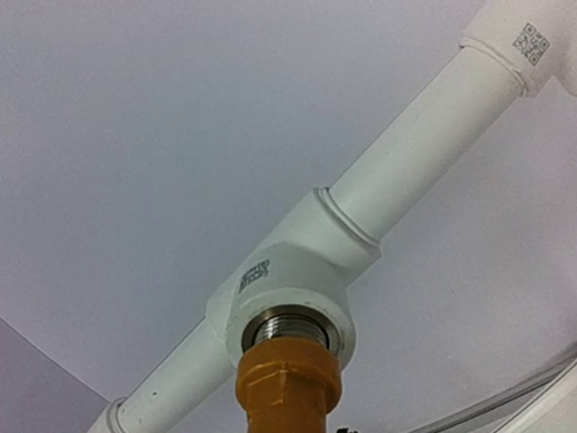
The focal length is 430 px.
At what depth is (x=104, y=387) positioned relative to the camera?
0.75 metres

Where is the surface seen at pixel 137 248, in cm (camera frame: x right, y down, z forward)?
(-18.8, 3.9, 51.4)

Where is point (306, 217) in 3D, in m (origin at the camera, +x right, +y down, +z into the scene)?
(0.006, 0.000, 0.139)

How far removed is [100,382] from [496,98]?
0.84 meters

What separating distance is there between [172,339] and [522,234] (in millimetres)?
482

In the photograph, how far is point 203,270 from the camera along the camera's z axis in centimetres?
50.3

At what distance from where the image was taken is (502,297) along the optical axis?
41.7cm

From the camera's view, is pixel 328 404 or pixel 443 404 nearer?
pixel 328 404

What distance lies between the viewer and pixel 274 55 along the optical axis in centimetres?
34.8

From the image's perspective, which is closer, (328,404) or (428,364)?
(328,404)

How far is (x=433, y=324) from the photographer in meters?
0.46

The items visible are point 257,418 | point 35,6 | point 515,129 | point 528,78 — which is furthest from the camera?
point 35,6

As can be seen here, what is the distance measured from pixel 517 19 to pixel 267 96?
0.28m

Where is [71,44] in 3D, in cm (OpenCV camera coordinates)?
(-22.3, -18.1, 38.6)

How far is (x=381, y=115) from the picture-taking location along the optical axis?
35.3cm

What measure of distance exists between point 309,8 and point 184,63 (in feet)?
0.41

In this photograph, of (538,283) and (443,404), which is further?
(443,404)

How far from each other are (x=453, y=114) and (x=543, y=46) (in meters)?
0.04

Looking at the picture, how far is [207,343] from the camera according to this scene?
0.520ft

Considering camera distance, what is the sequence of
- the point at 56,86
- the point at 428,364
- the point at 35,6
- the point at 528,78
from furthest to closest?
1. the point at 428,364
2. the point at 56,86
3. the point at 35,6
4. the point at 528,78

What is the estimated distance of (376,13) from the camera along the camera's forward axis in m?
0.31

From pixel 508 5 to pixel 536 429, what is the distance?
0.46 meters

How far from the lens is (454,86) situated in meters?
0.12
